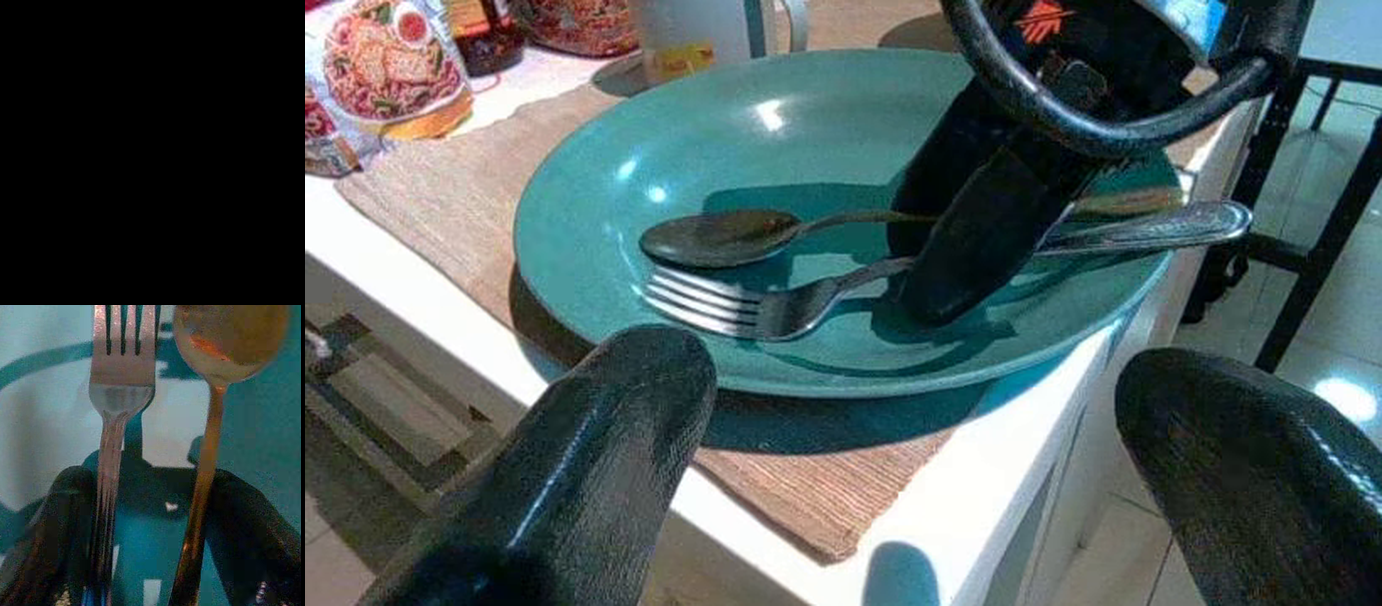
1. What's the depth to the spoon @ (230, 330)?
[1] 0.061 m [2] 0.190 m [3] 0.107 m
3
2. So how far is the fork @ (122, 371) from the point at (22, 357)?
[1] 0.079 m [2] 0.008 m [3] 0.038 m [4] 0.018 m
3
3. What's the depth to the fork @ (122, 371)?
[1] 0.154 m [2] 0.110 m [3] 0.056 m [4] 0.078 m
2
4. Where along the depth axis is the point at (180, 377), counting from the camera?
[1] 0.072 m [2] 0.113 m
2
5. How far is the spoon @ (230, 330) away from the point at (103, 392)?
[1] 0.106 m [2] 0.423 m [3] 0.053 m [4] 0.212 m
3
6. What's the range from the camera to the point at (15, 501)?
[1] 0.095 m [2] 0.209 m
1
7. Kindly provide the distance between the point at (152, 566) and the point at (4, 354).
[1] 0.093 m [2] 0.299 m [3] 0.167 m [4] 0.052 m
1
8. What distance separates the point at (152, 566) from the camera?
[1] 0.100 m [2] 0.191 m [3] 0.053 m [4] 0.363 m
1
